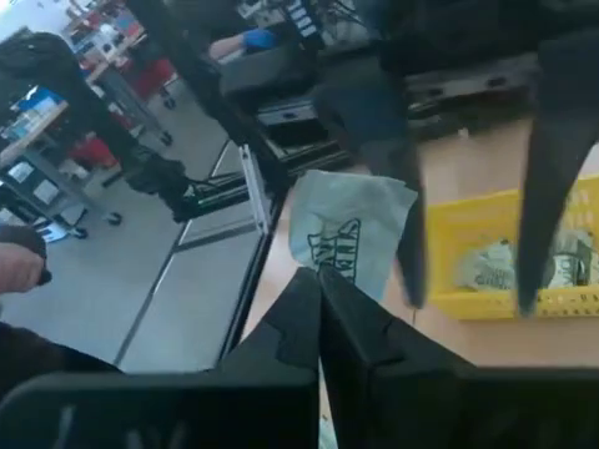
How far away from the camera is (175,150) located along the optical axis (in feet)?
10.98

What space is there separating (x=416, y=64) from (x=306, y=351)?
0.406ft

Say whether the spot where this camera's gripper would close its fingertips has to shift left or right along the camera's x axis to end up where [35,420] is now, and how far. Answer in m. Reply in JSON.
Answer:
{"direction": "left", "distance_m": 0.026}

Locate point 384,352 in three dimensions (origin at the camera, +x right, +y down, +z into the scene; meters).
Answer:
(0.013, 0.020, 0.063)

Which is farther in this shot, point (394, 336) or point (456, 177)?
point (456, 177)

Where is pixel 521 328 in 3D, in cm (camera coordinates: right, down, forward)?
(18.9, 8.9, 35.2)

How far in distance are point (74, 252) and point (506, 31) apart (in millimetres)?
3570

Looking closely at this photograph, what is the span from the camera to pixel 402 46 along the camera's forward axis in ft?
0.48

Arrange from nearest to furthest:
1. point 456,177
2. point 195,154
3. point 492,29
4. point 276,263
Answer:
point 492,29 < point 456,177 < point 276,263 < point 195,154

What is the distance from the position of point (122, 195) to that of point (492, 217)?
348.8 cm

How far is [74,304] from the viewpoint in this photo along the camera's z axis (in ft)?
8.54

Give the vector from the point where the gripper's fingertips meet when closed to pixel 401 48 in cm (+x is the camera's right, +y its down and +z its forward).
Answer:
(3.2, -8.1, 3.6)

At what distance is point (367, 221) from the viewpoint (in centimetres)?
11.4

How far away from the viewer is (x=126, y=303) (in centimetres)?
226.1

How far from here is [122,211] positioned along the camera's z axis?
10.648ft

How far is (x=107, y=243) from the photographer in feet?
9.88

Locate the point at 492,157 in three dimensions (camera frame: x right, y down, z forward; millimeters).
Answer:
(237, -83, 508)

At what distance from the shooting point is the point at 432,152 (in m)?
0.57

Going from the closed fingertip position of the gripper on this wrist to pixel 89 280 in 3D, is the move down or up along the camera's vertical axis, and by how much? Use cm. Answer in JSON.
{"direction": "down", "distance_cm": 37.6}

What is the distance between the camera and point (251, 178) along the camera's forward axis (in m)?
0.67

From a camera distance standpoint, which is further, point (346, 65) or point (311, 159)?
point (311, 159)

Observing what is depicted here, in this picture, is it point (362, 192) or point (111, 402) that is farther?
point (362, 192)

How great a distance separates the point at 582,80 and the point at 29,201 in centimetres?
375.4

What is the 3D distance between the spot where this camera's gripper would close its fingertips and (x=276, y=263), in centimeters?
49.1

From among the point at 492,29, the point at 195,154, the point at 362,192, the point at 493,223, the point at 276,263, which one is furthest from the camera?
the point at 195,154

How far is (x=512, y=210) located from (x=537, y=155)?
0.977 ft

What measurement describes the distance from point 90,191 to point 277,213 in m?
3.47
